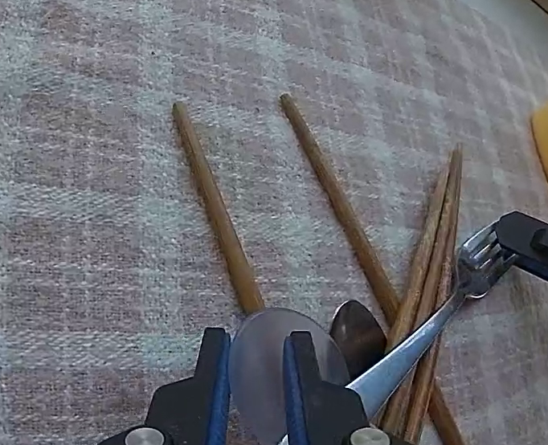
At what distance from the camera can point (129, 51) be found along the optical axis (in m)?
0.154

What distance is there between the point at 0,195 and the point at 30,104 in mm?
30

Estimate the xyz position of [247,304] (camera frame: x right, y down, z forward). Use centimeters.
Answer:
(-0.8, 2.4, 14.5)

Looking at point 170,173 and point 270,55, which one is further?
point 270,55

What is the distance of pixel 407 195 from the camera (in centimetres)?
20.4

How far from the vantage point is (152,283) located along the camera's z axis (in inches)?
5.23

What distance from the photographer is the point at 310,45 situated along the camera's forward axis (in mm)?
205

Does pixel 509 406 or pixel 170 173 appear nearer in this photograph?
pixel 170 173

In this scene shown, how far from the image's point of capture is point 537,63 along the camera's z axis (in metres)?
0.374

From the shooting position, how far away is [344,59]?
21.5 centimetres

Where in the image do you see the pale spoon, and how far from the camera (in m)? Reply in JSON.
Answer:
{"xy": [263, 364], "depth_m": 0.124}

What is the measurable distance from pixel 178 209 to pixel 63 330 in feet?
0.164

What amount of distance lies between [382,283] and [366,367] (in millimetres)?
38

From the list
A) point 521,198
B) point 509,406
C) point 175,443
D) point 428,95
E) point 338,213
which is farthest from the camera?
point 521,198

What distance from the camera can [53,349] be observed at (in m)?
0.112

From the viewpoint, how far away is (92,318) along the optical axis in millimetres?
120

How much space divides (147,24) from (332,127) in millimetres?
82

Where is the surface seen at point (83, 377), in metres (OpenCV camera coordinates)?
(-0.048, 0.039, 0.114)
